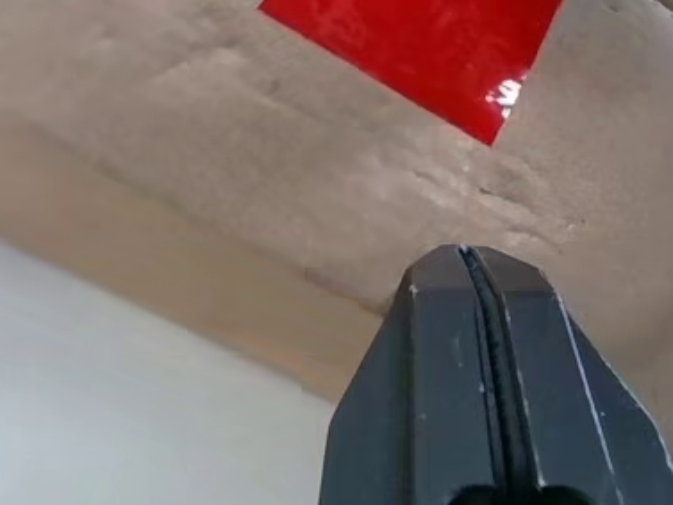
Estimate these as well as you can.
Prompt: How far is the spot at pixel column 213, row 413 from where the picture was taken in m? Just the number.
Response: 0.146

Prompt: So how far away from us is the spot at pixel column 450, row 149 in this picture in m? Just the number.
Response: 0.111

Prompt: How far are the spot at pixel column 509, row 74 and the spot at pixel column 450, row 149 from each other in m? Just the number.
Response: 0.019

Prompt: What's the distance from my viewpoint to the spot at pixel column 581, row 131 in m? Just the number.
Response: 0.118

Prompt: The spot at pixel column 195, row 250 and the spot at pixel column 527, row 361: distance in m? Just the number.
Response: 0.060

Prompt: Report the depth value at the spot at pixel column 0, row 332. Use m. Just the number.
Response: 0.142

